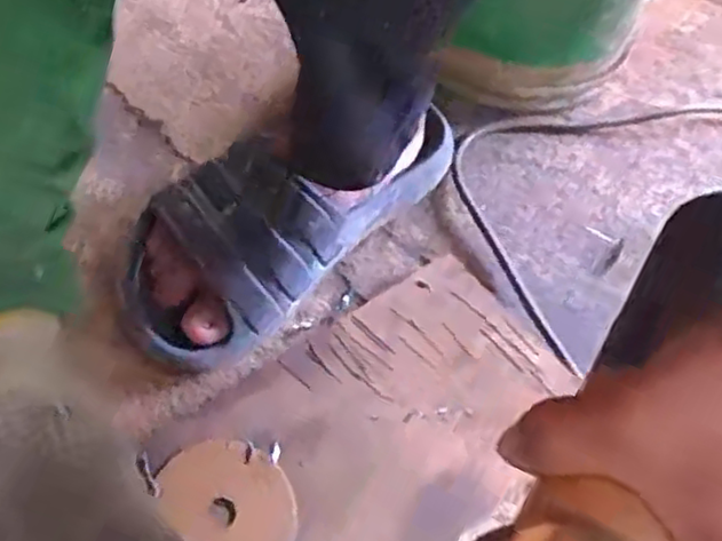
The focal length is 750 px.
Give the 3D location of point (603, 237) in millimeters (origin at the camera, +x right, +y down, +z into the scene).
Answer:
(168, -25, 577)

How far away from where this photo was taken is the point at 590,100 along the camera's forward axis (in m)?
0.651

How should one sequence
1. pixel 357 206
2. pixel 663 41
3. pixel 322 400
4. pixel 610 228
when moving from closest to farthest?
pixel 322 400
pixel 357 206
pixel 610 228
pixel 663 41

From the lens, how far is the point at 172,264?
0.458 m

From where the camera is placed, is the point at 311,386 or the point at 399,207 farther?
the point at 399,207

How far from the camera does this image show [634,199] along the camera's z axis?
59.8 cm

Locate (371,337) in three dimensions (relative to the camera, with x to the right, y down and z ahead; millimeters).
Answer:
(3, 42, 474)

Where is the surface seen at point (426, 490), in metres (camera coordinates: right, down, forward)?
(0.032, 0.119, 0.425)

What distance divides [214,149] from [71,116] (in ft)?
0.883

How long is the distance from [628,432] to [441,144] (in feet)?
1.061

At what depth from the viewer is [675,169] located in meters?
0.628

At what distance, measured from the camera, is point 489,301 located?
20.02 inches

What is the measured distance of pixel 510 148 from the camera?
1.994 feet

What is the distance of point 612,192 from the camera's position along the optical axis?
0.600 metres

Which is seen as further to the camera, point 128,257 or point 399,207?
point 399,207

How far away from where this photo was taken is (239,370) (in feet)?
1.521

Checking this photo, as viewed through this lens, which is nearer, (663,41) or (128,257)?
(128,257)

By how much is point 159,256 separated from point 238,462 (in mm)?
137

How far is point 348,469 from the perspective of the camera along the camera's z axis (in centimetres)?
42.4

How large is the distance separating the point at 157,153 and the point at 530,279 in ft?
0.920

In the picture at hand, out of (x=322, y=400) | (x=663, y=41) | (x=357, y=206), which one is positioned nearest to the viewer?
(x=322, y=400)

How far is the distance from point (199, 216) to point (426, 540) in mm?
228

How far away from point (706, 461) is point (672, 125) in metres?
0.463
